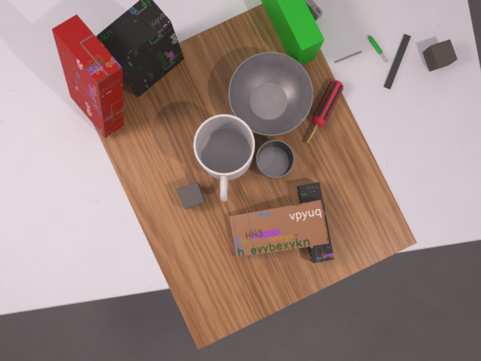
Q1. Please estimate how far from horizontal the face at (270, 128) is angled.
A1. About 45°

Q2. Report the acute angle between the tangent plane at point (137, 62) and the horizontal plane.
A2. About 90°

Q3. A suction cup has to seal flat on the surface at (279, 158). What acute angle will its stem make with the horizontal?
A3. About 90°

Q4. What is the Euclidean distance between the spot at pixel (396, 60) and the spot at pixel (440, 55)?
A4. About 0.068 m

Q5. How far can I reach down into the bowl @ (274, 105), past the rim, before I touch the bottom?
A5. About 0.053 m

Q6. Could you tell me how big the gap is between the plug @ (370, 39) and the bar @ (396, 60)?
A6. About 0.010 m

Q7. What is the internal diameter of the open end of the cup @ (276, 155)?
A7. About 0.056 m

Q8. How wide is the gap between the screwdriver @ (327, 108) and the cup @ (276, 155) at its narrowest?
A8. About 0.032 m

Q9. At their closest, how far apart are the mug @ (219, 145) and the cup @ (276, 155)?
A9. About 0.005 m

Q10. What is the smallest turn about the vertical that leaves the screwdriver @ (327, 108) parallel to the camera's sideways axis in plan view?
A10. About 63°

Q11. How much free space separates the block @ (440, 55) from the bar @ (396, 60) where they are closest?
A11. About 0.028 m

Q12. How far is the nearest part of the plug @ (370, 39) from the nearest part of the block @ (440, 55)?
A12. About 0.061 m

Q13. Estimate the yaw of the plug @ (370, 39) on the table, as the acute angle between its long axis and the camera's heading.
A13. About 36°

